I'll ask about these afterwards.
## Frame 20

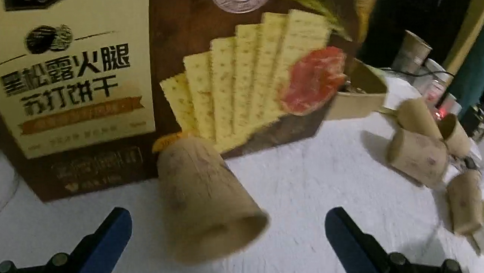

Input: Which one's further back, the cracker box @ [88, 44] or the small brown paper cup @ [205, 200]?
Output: the small brown paper cup
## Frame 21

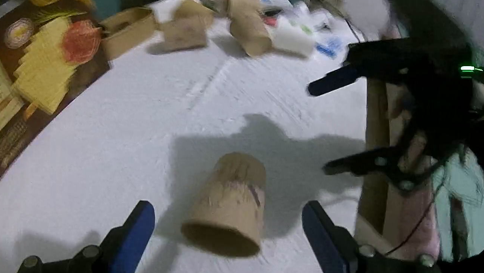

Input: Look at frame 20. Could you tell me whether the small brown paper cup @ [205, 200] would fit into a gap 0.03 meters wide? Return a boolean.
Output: false
